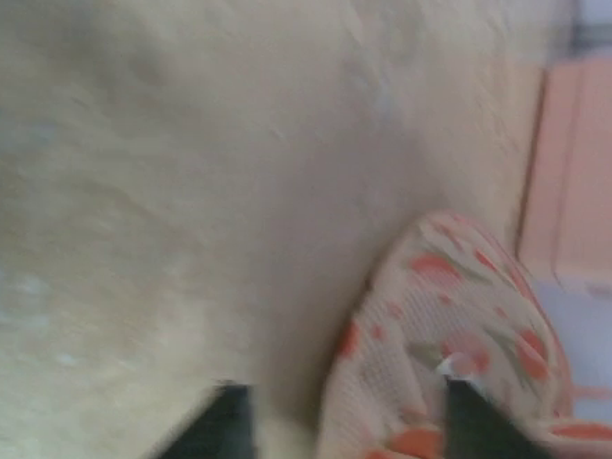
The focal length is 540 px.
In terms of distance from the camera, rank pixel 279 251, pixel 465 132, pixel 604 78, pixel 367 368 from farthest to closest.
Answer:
pixel 604 78 > pixel 465 132 > pixel 367 368 > pixel 279 251

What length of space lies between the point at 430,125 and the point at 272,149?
0.157m

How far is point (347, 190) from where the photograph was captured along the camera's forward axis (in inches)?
9.37

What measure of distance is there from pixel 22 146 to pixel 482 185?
0.377 m

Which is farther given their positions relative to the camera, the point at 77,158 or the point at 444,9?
the point at 444,9

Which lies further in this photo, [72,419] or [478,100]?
[478,100]

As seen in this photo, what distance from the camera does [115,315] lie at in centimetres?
14.0

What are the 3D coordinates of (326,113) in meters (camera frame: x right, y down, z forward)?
(0.008, -0.046, 0.215)

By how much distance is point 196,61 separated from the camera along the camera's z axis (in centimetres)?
15.2

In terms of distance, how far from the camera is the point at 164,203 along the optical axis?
0.489ft

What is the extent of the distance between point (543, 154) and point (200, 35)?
537 millimetres

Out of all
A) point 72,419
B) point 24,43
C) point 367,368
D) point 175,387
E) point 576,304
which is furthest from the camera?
point 576,304

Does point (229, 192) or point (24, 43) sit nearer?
point (24, 43)

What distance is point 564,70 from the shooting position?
1.988ft

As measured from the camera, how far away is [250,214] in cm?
18.2

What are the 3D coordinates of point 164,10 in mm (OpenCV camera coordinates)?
(-36, -56, 140)

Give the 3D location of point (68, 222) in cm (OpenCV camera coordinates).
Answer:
(-5.3, -0.2, 12.5)

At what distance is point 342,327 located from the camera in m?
0.250

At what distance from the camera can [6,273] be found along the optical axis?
115 millimetres

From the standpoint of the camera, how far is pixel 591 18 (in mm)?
816

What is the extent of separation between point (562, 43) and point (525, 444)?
30.47 inches

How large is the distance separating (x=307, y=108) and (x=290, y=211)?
0.039 meters

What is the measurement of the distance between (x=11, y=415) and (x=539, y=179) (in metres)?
0.583
